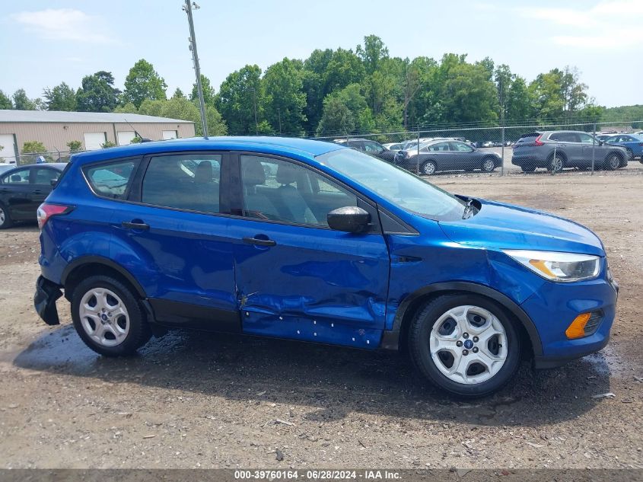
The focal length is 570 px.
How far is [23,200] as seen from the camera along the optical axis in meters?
12.1

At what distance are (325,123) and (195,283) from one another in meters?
63.5

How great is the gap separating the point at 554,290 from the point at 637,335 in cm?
191

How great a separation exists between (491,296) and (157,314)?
2.58 metres

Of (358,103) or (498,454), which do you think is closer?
(498,454)

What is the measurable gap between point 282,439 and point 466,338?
1352 millimetres

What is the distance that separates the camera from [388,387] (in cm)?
408

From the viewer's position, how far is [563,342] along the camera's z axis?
364 centimetres

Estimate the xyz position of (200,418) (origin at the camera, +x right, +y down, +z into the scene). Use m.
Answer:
(-0.79, 1.16, 3.73)

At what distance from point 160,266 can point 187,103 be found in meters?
65.0

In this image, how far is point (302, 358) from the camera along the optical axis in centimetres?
469

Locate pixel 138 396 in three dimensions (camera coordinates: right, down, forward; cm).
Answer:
(-132, 112, 411)

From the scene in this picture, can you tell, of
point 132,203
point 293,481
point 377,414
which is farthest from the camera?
point 132,203

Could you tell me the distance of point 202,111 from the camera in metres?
20.6

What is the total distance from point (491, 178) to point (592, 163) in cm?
366

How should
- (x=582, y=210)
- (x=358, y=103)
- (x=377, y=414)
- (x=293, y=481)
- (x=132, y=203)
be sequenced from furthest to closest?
(x=358, y=103) → (x=582, y=210) → (x=132, y=203) → (x=377, y=414) → (x=293, y=481)

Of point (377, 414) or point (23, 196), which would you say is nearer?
point (377, 414)

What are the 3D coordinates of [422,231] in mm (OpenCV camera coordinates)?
(676, -61, 3801)

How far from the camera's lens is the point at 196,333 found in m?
5.38

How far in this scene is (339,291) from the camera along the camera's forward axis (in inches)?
156

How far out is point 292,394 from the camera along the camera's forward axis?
13.2 feet

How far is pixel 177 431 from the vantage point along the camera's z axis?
358cm
